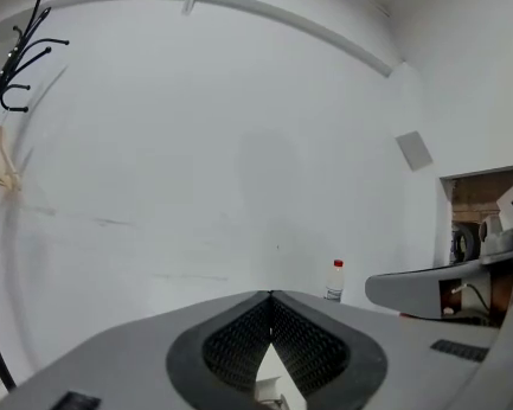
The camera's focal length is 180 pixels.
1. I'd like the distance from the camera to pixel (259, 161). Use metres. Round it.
0.64
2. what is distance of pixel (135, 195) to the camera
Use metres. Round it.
0.53
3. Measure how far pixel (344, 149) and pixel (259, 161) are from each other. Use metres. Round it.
0.42
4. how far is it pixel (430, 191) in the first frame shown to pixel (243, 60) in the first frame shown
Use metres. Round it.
1.19
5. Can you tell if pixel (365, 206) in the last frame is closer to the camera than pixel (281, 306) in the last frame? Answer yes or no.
No
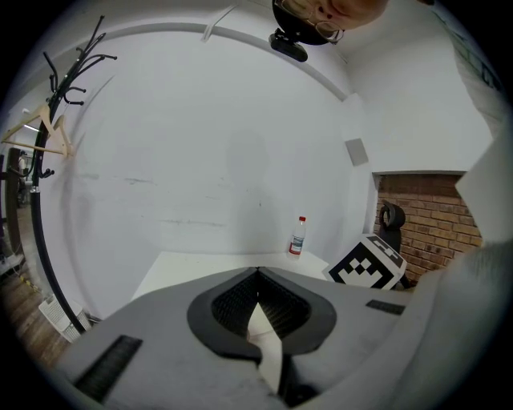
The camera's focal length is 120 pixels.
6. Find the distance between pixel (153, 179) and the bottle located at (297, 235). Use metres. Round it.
0.73
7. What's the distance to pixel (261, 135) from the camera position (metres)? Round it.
0.58
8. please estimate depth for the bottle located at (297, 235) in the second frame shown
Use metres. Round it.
0.59
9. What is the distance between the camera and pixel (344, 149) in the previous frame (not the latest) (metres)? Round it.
0.74
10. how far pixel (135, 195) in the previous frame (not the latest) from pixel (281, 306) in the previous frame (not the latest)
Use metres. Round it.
0.61
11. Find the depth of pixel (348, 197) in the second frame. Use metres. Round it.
0.91
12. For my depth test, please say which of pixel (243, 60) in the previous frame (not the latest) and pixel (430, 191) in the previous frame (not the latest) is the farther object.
pixel (430, 191) in the previous frame (not the latest)
